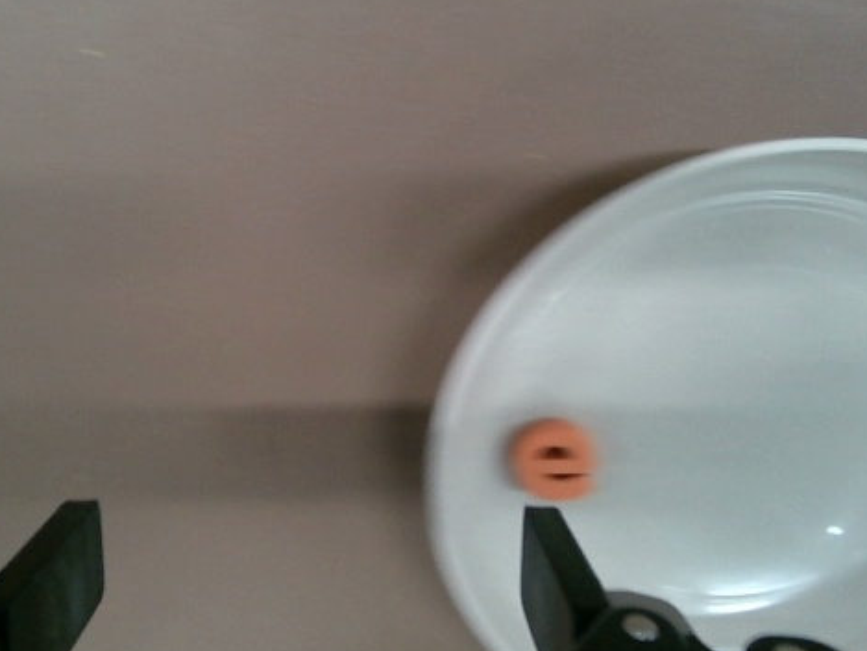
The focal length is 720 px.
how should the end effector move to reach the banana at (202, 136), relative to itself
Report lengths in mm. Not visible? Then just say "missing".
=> missing
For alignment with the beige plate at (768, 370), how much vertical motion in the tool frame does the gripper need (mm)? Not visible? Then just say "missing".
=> up 20 mm
